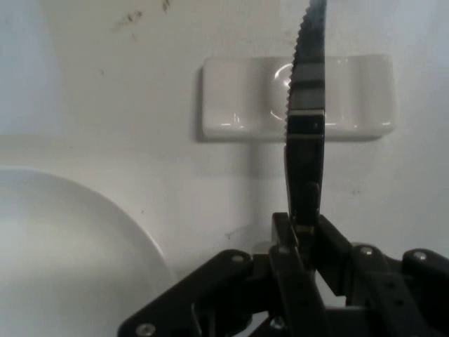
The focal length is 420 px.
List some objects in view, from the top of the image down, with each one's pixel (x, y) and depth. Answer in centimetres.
white plate: [243, 98]; 22.5 cm
white plate: [73, 263]; 23.3 cm

